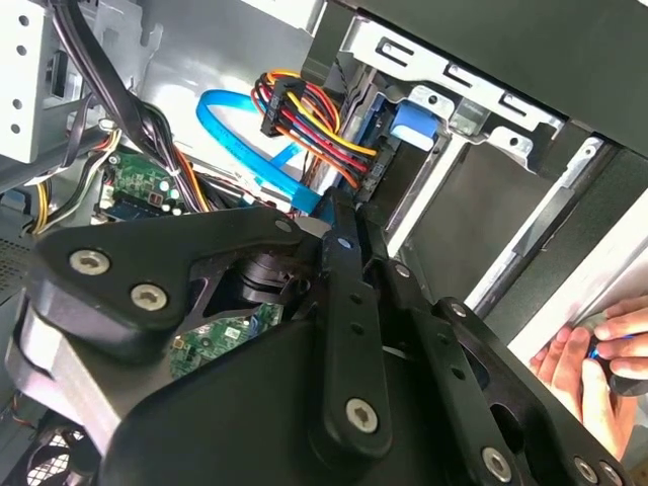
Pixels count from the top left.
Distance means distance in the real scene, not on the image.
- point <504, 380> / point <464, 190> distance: 18.8 centimetres
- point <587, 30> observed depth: 12.2 centimetres
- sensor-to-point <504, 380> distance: 10.0 centimetres
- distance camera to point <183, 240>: 8.6 centimetres
